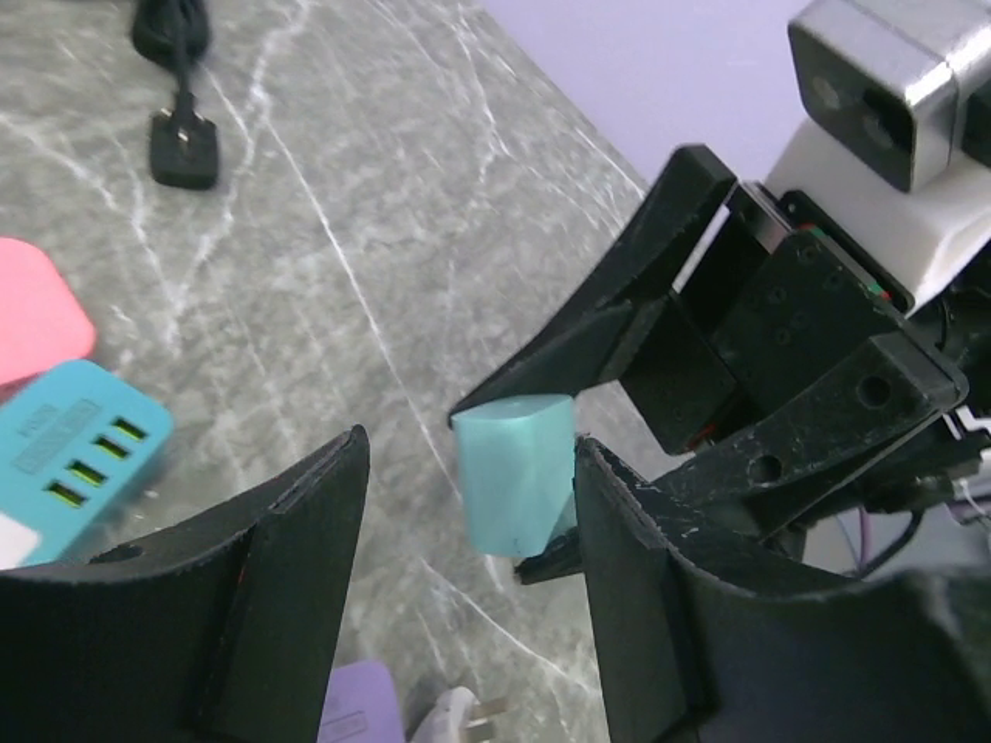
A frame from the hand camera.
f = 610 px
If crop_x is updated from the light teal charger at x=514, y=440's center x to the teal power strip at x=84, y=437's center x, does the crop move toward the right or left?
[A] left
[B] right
A

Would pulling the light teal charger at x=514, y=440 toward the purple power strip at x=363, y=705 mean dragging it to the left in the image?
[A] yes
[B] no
A

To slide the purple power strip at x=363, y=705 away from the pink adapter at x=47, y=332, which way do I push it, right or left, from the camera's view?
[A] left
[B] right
B

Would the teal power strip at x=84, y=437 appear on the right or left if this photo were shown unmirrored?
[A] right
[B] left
B

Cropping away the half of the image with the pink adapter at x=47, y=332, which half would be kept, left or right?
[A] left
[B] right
B

